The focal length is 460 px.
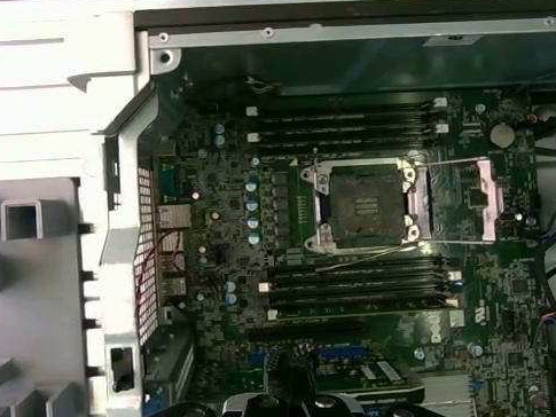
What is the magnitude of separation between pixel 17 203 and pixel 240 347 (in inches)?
7.94

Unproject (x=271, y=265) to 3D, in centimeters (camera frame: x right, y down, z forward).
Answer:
(-0.6, 4.5, 36.3)

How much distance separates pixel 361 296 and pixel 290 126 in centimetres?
14.6

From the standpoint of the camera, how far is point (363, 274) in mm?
366

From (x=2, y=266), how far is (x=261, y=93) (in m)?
0.26

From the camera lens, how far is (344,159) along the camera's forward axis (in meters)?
0.36

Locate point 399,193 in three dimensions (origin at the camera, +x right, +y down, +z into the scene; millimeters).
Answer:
(97, -13, 366)

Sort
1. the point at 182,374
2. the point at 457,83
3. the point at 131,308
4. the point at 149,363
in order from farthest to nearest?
the point at 457,83
the point at 182,374
the point at 149,363
the point at 131,308

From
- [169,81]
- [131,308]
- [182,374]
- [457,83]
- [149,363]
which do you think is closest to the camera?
[131,308]

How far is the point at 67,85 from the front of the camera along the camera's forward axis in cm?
37.2

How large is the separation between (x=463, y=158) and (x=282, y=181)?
149mm

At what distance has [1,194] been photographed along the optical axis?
0.36m

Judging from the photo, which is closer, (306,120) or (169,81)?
(169,81)

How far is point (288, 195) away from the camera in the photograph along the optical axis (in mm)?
363

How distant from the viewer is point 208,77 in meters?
0.29

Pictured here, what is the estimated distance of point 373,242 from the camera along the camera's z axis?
0.37 metres

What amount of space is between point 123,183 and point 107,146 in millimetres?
21

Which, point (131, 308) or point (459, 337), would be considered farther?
point (459, 337)

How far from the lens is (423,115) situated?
366 millimetres

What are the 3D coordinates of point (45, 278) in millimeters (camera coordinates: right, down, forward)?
(-192, 58, 367)

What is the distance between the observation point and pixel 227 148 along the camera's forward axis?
0.36 metres

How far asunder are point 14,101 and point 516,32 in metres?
0.37
